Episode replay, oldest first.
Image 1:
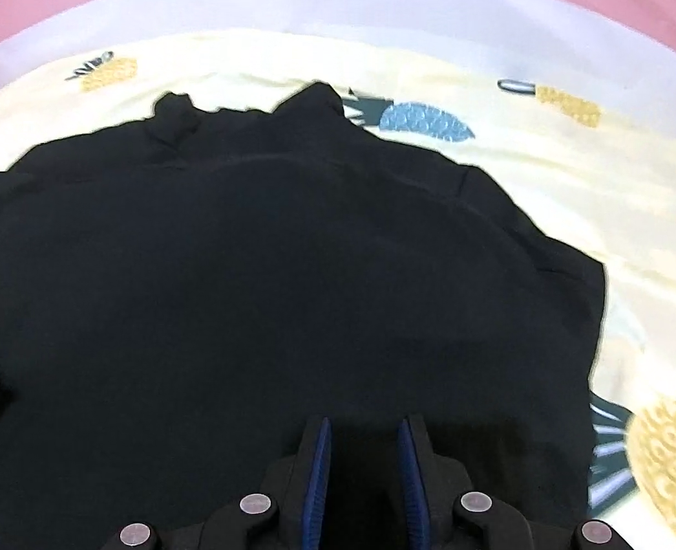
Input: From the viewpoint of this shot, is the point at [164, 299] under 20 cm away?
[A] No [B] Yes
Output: [B] Yes
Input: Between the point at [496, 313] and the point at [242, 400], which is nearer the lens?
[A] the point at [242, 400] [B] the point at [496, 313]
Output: [A] the point at [242, 400]
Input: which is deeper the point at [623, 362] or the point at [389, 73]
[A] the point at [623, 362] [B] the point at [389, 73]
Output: [B] the point at [389, 73]
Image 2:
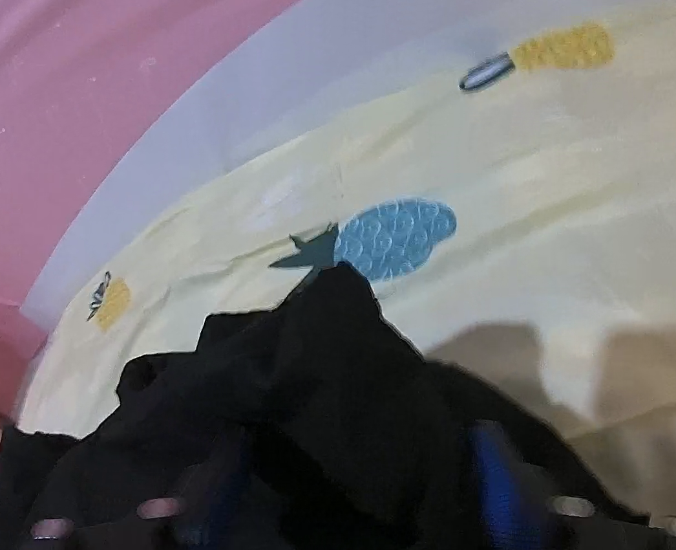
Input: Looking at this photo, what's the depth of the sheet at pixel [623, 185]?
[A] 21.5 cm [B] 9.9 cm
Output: [A] 21.5 cm
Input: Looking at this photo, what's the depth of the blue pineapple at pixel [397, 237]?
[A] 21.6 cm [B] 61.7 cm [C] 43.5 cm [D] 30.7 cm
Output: [D] 30.7 cm
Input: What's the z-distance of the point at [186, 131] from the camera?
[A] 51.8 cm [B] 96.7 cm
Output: [A] 51.8 cm
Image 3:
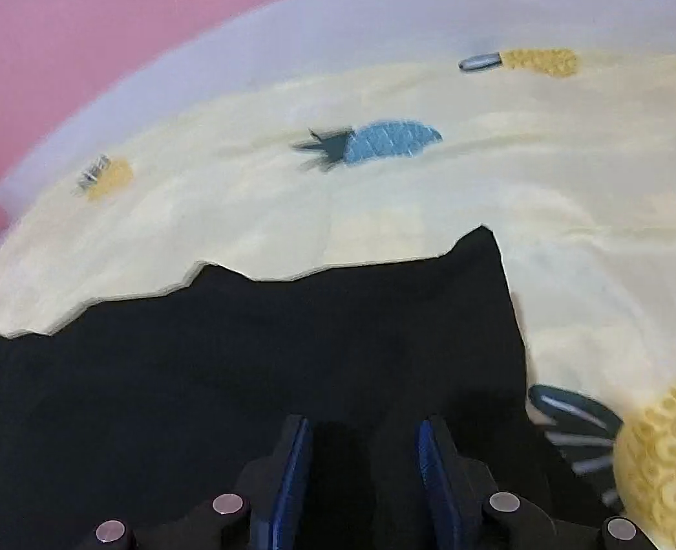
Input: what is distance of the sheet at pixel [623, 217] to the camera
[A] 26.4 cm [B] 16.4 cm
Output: [A] 26.4 cm
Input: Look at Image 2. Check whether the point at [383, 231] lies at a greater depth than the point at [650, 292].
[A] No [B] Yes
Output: [B] Yes
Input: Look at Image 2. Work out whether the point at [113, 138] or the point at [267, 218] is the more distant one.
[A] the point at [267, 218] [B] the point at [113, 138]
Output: [B] the point at [113, 138]
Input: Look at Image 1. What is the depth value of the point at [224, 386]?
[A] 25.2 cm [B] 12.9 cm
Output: [B] 12.9 cm
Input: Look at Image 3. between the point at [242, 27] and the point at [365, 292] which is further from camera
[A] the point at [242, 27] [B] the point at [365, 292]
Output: [A] the point at [242, 27]
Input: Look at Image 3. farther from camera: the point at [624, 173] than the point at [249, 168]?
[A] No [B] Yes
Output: [A] No
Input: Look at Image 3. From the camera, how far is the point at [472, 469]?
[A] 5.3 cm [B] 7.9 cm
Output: [B] 7.9 cm
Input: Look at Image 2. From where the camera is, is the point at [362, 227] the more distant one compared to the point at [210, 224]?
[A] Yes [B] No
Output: [B] No
